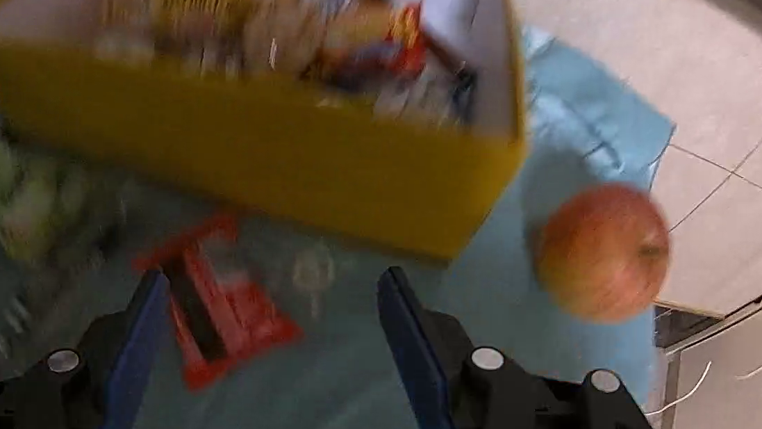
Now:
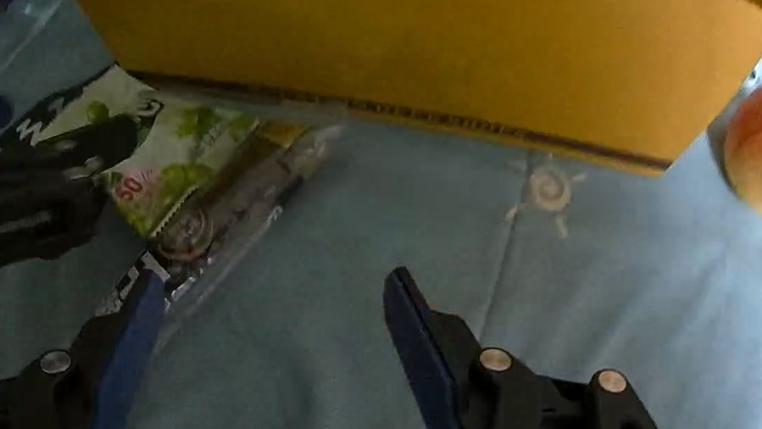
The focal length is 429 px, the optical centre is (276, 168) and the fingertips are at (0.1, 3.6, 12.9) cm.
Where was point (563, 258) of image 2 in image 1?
[310, 334]
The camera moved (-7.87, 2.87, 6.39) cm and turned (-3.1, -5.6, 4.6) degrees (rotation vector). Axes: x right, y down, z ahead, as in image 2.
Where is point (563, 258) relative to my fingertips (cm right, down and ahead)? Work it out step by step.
Same point in image 1: (310, 334)
Lens distortion: too large to triangulate
Depth by eye ≈ 15.6 cm
Right of the camera ≈ 12.8 cm
Down from the camera ≈ 4.0 cm
From the fingertips = (right, down, depth) - fingertips = (12.8, 4.0, 15.6) - (0.1, 3.6, 12.9) = (12.7, 0.4, 2.7) cm
Between the fingers? no
